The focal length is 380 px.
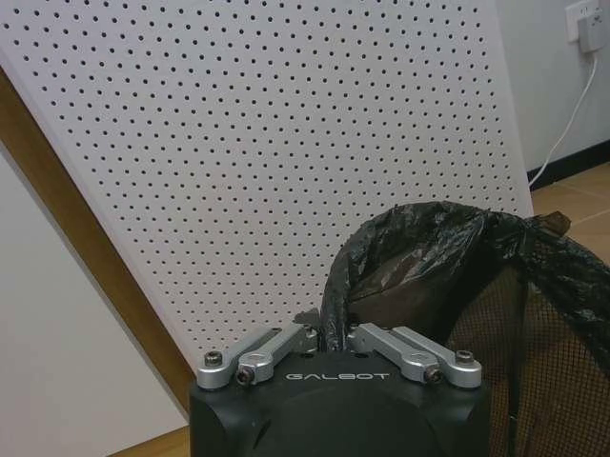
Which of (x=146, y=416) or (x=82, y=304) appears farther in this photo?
(x=146, y=416)

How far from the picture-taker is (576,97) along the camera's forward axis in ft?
3.30

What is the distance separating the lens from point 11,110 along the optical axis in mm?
477

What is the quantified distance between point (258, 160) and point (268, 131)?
36 millimetres

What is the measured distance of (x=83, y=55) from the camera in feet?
1.32

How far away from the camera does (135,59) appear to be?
0.41 m

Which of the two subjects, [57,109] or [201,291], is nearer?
[57,109]

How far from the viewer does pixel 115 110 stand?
0.43 meters

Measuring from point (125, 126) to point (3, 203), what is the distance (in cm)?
20.7

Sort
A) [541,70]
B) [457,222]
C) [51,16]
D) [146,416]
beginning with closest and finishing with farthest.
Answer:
[457,222] → [51,16] → [146,416] → [541,70]

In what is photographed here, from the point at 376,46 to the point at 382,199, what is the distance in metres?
0.18

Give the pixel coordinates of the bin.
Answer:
[477, 287]

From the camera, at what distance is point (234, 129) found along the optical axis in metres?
0.44

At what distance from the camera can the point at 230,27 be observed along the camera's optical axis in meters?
0.41

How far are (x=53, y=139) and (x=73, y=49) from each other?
10.3cm

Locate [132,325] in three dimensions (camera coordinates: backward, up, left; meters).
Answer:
(-0.565, -0.137, 0.262)

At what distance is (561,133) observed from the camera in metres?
1.04

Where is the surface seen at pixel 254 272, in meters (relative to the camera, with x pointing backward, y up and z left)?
(-0.508, -0.052, 0.069)
